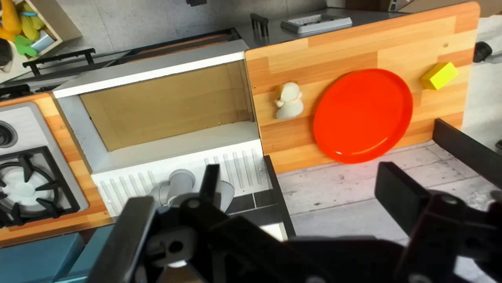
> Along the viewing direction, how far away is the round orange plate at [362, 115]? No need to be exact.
Its depth is about 55 cm.
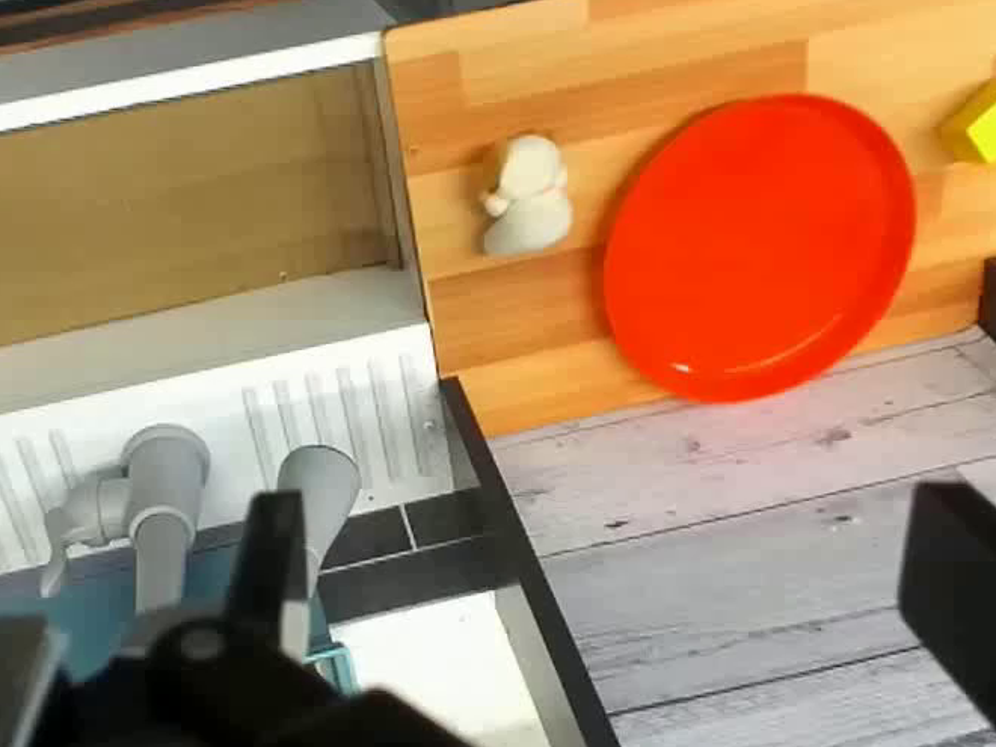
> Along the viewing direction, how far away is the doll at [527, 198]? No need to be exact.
Its depth is about 60 cm.
